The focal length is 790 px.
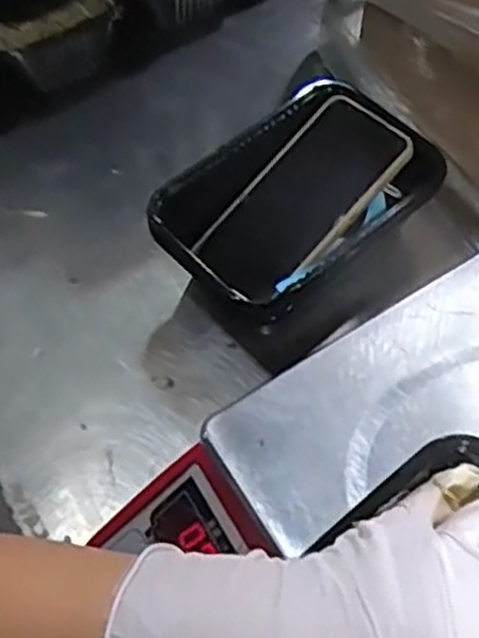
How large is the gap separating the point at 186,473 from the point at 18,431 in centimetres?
14.4

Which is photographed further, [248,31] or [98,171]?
[248,31]

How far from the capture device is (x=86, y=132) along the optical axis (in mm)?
664

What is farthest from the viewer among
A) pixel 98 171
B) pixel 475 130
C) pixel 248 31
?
pixel 248 31

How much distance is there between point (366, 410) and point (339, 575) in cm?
14.2

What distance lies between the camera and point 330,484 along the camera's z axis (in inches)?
15.22

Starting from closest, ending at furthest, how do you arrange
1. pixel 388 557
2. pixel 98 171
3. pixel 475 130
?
pixel 388 557, pixel 475 130, pixel 98 171

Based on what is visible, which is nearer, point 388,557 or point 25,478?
point 388,557

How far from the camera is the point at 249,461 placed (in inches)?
15.64

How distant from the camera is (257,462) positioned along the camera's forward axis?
0.397 meters

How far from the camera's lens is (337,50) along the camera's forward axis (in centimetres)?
63.9

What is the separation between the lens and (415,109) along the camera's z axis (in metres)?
0.547

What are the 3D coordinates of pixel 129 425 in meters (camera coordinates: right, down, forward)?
(-0.071, 0.069, 0.525)

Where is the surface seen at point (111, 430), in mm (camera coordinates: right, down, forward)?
(-83, 72, 523)

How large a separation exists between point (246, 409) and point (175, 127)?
12.43 inches

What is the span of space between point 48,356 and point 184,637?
328 mm

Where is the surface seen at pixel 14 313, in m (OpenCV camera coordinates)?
(-0.161, -0.005, 0.577)

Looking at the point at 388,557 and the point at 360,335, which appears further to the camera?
the point at 360,335

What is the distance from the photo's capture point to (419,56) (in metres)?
0.522

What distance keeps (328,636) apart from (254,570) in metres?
0.036

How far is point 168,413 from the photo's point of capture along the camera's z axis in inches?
20.80

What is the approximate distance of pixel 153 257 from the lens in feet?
1.960

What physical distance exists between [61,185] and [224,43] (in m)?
0.204
